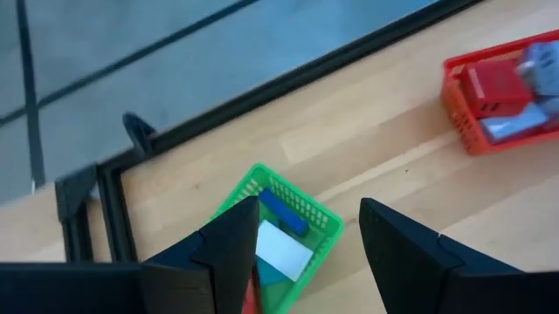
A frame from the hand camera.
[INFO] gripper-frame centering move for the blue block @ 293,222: 0.1 inches to the right, 4.2 inches down
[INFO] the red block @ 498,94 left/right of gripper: Right
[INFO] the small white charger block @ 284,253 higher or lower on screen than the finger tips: Lower
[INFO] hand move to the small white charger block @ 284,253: 0.3 inches to the left, 5.2 inches down, 5.6 inches forward
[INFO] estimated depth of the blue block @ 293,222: 11.6 inches
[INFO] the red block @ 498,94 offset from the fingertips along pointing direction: 7.3 inches
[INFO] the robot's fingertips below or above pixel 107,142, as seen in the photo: Below
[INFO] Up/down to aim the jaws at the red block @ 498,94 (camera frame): Up
